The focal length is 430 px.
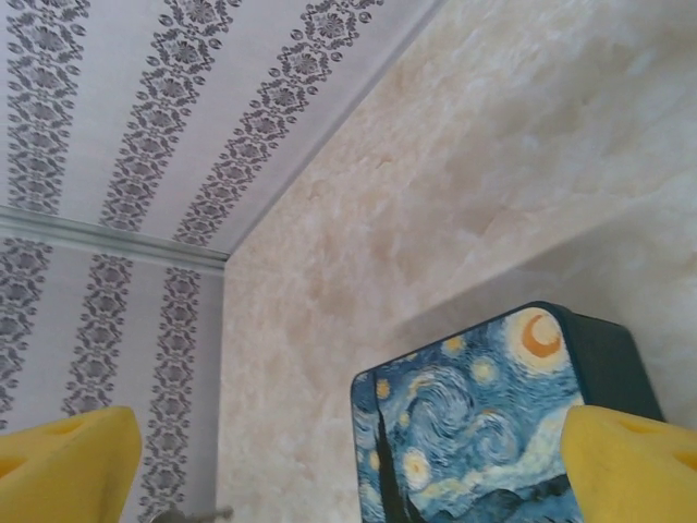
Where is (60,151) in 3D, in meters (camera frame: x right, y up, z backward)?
(-0.429, 0.170, -0.631)

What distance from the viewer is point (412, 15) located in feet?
1.555

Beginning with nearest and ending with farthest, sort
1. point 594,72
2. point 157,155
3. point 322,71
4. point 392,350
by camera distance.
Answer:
point 594,72, point 392,350, point 322,71, point 157,155

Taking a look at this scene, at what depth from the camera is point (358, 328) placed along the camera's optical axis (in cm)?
45.7

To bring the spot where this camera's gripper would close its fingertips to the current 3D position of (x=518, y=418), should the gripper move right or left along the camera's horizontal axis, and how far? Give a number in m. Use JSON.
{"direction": "right", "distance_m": 0.081}

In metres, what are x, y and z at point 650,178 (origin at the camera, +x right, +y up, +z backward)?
(0.175, 0.051, -0.246)

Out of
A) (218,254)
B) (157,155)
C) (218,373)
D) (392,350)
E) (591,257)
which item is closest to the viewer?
(591,257)

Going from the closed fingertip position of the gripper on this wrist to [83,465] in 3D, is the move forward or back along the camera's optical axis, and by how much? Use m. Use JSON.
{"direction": "back", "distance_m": 0.017}

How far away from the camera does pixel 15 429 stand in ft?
2.077

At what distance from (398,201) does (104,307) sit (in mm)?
613

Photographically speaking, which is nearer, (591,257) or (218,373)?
(591,257)

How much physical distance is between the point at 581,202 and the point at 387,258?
0.650ft

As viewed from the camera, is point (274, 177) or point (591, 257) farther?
point (274, 177)

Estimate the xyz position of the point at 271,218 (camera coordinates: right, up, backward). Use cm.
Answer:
(-13.0, 8.0, -72.3)

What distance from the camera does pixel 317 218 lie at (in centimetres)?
58.1

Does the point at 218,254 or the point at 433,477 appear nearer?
the point at 433,477

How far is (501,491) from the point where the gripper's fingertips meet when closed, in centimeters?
15.2

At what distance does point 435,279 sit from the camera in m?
0.376

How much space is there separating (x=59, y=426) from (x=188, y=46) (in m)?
0.529

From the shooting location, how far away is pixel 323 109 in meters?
0.602

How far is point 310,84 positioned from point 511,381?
48.0 cm

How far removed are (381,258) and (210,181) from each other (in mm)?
408

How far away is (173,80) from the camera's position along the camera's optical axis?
0.541 m

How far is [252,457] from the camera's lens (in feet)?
2.009

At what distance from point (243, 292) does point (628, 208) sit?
630 millimetres

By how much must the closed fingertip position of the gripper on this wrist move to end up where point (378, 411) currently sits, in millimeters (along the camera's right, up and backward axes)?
(20, -63, -197)

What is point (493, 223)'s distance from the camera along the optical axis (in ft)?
1.095
